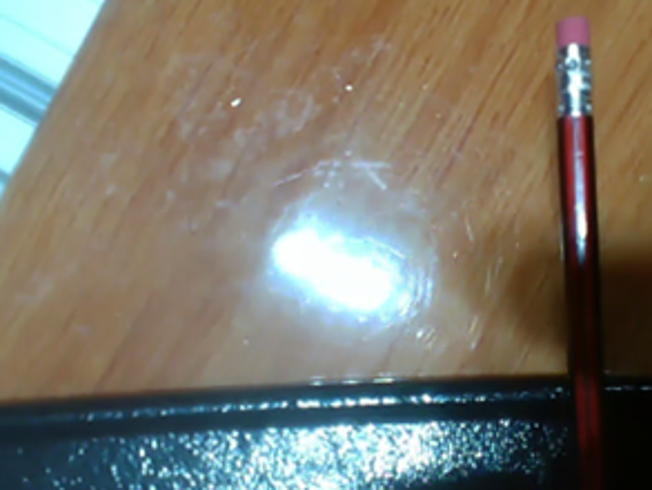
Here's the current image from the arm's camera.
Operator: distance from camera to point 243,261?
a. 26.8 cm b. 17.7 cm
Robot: a
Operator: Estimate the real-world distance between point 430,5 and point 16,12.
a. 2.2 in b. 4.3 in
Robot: b
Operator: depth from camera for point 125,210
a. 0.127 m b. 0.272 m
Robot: b
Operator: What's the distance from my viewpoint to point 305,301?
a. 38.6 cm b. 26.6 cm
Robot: b
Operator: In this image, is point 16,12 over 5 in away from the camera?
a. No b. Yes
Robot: b
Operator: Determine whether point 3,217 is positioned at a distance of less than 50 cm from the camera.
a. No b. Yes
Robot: b
